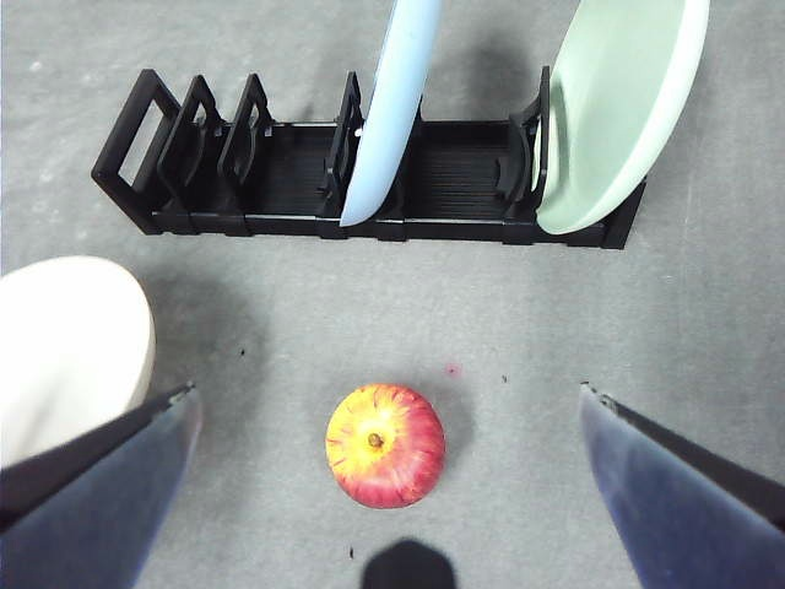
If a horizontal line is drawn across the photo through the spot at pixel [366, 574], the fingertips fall above it.
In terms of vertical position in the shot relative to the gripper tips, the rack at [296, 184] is further up.
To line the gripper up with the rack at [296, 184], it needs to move 9.2 cm to the left.
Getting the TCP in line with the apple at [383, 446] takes 1.0 cm to the left and 12.3 cm down.
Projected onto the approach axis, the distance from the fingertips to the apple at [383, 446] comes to 14.6 cm.
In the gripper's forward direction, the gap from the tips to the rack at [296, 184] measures 36.9 cm.
